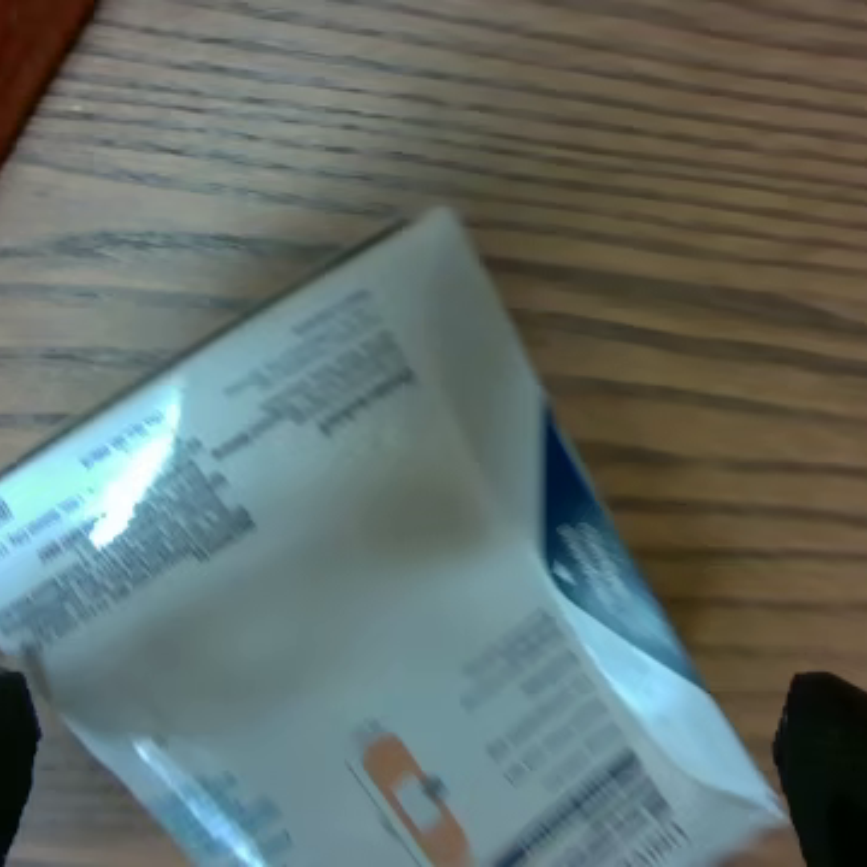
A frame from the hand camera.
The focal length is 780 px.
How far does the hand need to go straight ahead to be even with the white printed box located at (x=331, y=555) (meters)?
0.014m.
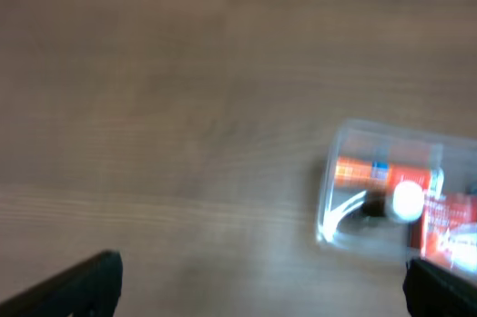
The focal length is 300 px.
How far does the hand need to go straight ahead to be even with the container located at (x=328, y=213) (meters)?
0.250m.
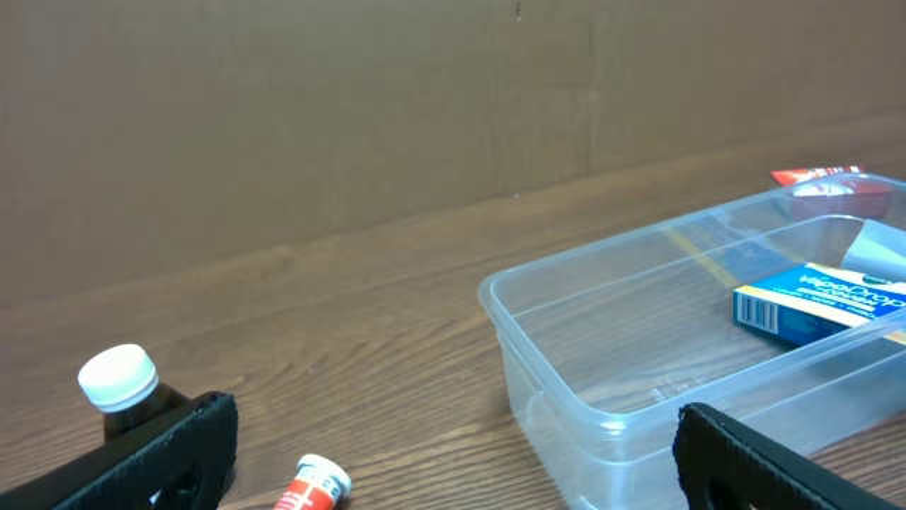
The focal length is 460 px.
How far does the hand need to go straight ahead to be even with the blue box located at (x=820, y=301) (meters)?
0.200m.
